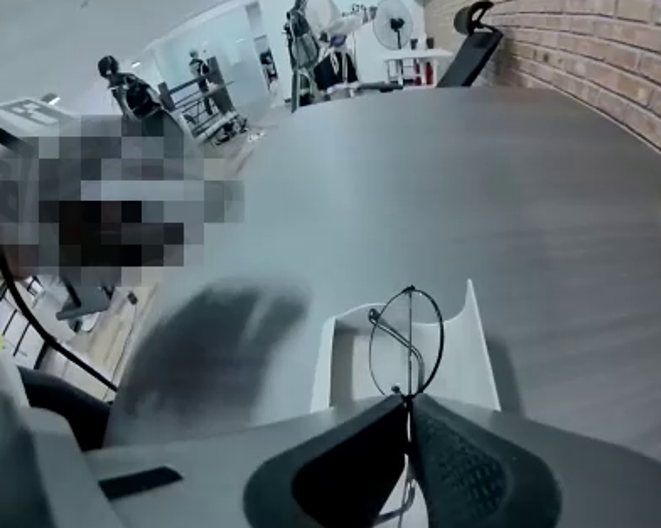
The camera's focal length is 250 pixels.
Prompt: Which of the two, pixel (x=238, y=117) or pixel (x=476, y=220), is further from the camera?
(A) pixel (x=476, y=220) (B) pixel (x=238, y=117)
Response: B

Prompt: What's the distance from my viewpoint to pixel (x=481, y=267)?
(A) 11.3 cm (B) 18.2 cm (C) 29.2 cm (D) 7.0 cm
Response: B

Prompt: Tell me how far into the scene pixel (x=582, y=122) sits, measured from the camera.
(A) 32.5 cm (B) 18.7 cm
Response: A

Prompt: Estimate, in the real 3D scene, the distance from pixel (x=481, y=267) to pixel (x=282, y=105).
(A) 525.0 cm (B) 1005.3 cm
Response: A

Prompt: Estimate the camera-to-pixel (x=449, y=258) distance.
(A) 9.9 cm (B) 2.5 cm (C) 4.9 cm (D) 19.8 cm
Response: D

